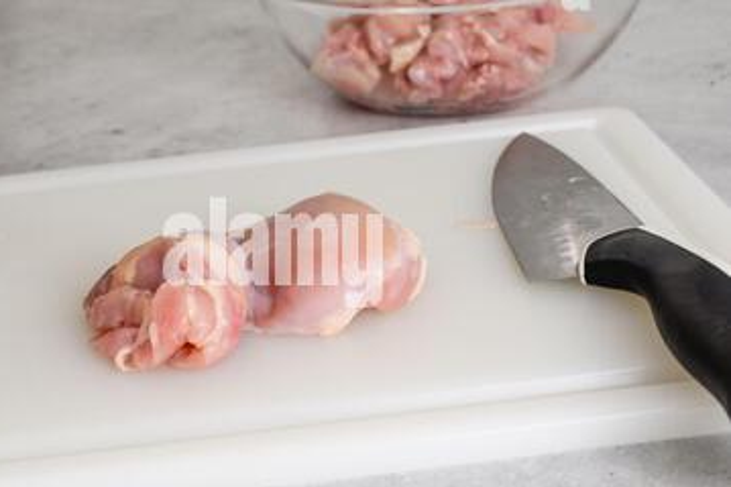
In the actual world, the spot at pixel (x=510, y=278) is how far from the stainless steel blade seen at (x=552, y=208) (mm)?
46 mm
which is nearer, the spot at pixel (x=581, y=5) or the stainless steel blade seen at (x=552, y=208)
the stainless steel blade seen at (x=552, y=208)
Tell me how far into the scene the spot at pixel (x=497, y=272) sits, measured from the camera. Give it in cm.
93.3 cm
